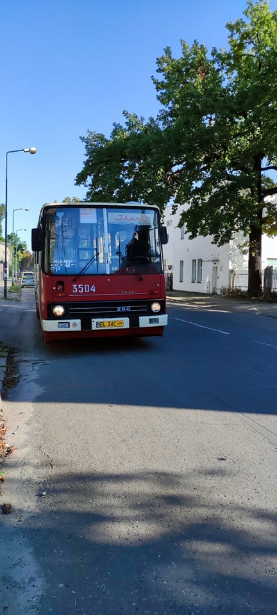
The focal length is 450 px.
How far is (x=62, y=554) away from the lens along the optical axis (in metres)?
2.66

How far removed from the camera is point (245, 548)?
8.88 ft

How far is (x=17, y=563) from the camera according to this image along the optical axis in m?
2.57

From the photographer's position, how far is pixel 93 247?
336 inches

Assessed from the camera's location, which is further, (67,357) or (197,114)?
(197,114)

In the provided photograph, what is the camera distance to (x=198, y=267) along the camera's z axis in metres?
40.7

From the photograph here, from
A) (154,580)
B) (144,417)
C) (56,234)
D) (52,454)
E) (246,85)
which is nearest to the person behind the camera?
(154,580)

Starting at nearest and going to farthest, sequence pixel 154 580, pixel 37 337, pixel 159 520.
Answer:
pixel 154 580
pixel 159 520
pixel 37 337

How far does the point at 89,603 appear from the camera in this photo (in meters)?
2.27

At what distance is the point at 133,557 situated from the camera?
2.61 metres

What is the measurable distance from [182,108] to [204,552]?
2126 cm

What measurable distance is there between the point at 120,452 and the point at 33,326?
34.4 feet

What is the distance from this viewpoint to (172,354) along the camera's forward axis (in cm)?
892

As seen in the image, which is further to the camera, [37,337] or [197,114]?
[197,114]

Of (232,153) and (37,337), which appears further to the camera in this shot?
(232,153)

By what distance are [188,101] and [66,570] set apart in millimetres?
21876

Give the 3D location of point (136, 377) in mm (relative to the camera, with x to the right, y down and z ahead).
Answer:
(-38, 1079, 6883)

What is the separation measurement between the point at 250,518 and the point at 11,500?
1707 mm

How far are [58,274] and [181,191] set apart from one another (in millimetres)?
15378

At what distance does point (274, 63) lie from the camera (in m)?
19.5

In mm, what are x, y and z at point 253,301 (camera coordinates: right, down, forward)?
(6520, -361, 25469)

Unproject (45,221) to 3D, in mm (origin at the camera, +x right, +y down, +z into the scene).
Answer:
(-1735, -1616, 8398)

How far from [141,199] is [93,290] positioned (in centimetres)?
1477
